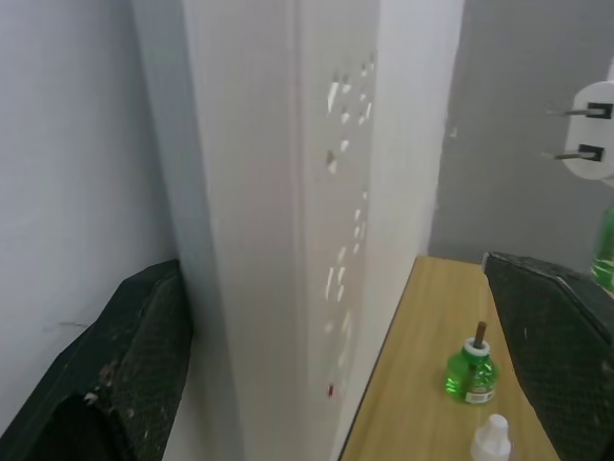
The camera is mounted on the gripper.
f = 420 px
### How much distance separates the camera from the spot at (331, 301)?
3.9 inches

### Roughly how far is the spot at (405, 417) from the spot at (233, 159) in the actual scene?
13.4 inches

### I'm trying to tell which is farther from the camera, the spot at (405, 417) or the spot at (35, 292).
The spot at (405, 417)

